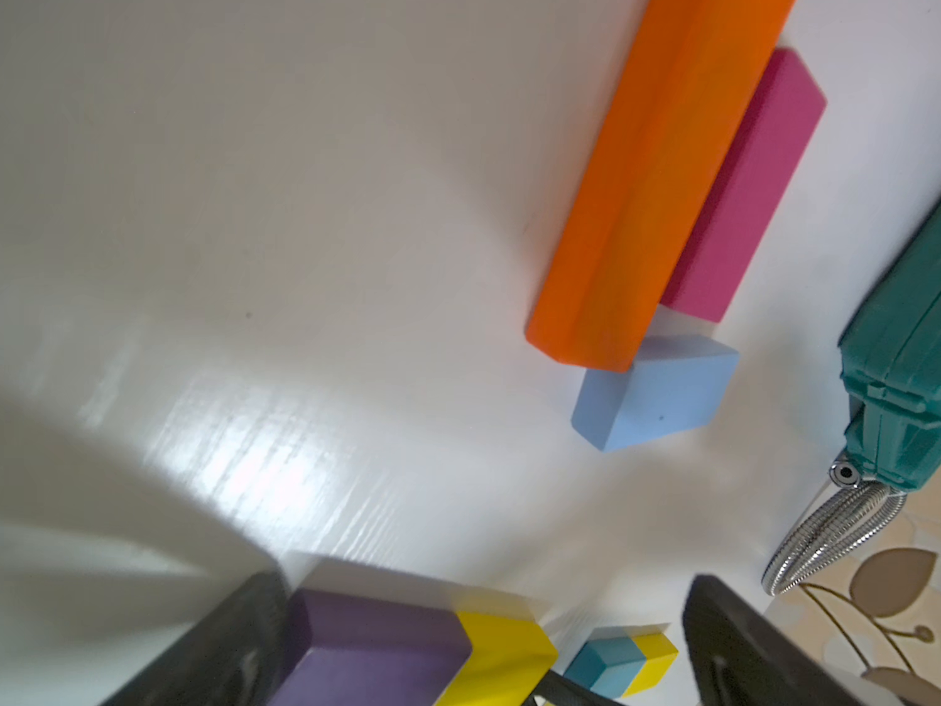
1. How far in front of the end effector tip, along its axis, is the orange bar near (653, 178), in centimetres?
Around 3.2 cm
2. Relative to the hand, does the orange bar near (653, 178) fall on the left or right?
Right
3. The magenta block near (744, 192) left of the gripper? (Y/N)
N
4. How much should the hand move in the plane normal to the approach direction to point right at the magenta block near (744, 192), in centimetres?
Right 6.7 cm, then up 7.5 cm
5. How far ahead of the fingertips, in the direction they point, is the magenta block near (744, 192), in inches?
Around 2.1 in
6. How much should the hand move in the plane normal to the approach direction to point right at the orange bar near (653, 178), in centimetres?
Right 3.5 cm, then up 8.0 cm
